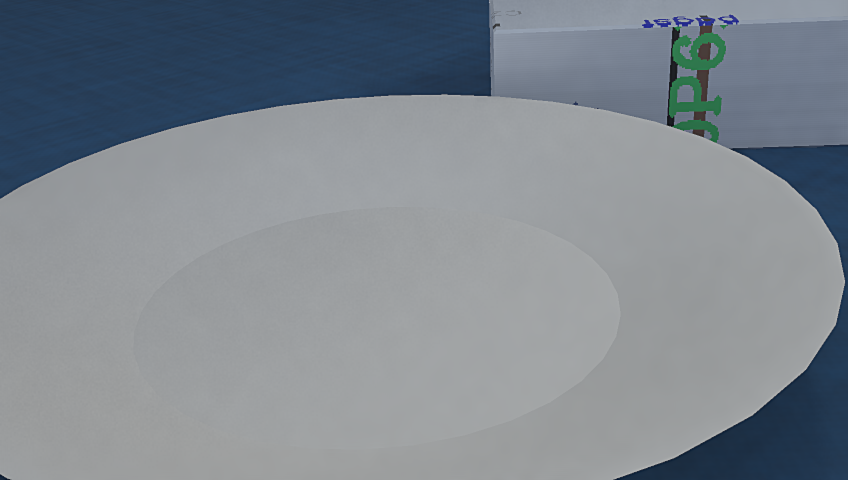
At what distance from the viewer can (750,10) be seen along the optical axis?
0.26 meters

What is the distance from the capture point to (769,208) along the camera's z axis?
0.615ft

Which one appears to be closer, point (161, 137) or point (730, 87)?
point (161, 137)

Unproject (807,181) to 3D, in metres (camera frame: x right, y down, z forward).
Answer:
(0.094, -0.014, 0.245)

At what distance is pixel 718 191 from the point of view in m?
0.20

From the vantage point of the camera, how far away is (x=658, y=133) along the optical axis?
0.22m

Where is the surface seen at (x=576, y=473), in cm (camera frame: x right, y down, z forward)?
(1.8, 2.8, 11.8)

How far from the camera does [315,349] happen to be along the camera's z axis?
0.580ft

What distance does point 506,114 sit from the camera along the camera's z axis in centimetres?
24.6

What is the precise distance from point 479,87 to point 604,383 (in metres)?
0.19

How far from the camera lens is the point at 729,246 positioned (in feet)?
0.60

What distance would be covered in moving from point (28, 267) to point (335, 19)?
261mm

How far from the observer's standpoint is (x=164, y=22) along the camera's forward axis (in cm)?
43.9

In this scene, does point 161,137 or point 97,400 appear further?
point 161,137

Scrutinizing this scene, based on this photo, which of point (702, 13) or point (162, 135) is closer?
point (162, 135)

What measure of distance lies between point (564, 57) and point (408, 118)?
4.3 centimetres

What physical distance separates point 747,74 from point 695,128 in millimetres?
19
